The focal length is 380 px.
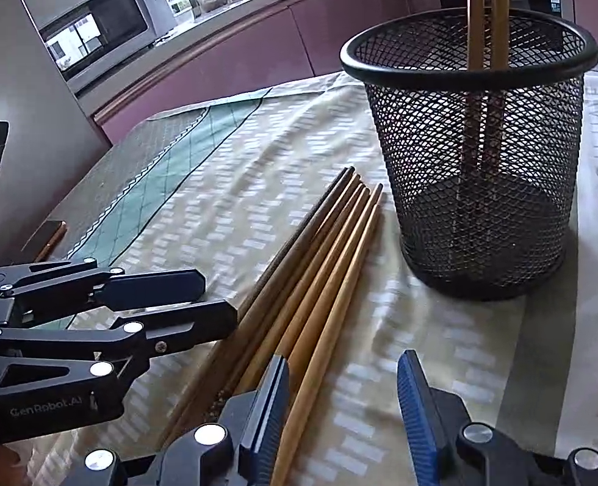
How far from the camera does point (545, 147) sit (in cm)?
9.1

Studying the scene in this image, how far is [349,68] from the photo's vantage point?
107 mm

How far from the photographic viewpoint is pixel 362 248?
0.178 metres

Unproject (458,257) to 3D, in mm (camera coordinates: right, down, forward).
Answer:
(60, 5, 132)

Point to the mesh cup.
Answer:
(470, 156)

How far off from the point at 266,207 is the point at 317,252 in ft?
0.210

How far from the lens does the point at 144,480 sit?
0.067m

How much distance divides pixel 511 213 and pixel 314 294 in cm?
9.3

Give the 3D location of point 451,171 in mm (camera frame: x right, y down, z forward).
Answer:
(46, -22, 107)

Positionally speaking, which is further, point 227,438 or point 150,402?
point 150,402

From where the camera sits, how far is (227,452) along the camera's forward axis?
0.074 m

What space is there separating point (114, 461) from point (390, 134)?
0.122m

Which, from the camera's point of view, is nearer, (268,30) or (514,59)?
(514,59)

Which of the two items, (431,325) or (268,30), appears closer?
(431,325)

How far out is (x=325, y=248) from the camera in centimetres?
18.8

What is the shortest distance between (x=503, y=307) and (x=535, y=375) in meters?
0.033

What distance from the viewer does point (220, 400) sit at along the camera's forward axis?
0.149 m

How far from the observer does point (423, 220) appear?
0.133m
